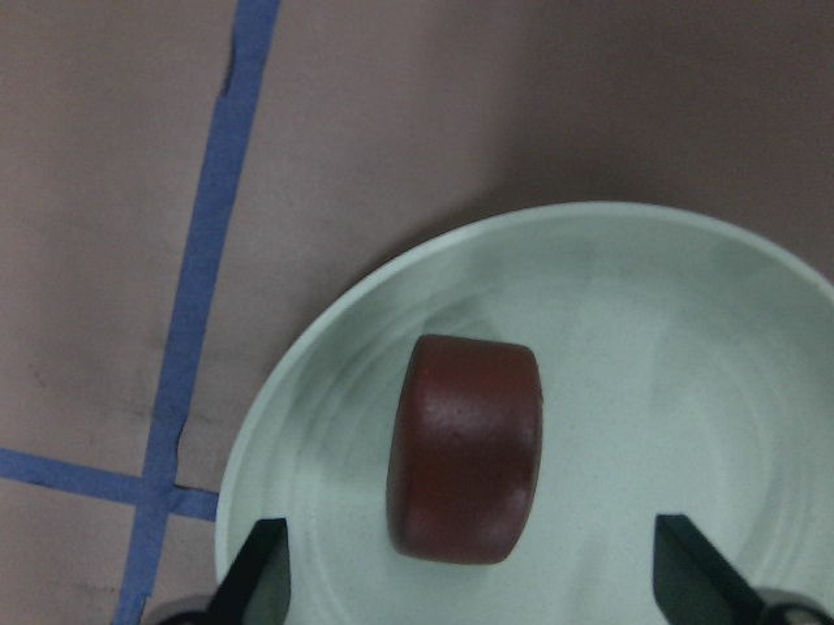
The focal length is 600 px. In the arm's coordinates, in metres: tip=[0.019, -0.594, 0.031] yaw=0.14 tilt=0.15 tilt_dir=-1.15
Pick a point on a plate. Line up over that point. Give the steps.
Plate: pixel (679, 332)
Going straight down, the gripper lands at: (467, 530)
Offset right in the picture ≈ 0.066 m
Offset up in the picture ≈ 0.046 m
Picture right, in the arm's axes = (cos(yaw), sin(yaw)) = (cos(0.14), sin(0.14)) = (0.990, 0.140)
Picture up, in the arm's axes = (-sin(yaw), cos(yaw)) = (-0.140, 0.990)
Move = offset right · picture right + offset up · picture up = 0.066 · (0.990, 0.140) + 0.046 · (-0.140, 0.990) = (0.059, 0.055) m
Target = tip + move = (0.019, -0.594) + (0.059, 0.055) = (0.078, -0.539) m
Distance to move = √(0.059² + 0.055²) = 0.081 m
Lined up before the move (within 0.02 m)? 0.081 ≥ 0.02, so no
